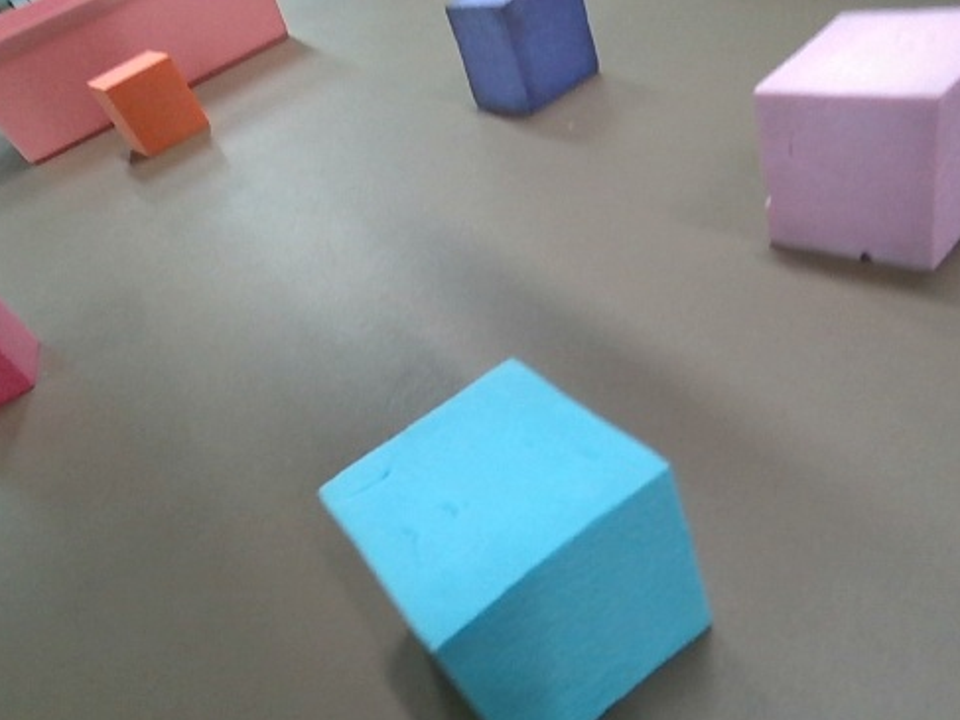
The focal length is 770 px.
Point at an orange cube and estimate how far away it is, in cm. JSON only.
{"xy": [144, 95], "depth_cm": 66.6}
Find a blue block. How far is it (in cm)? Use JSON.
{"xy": [527, 48], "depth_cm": 45.5}
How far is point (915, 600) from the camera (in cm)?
18.6
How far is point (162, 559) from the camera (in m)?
0.287
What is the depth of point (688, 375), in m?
0.269
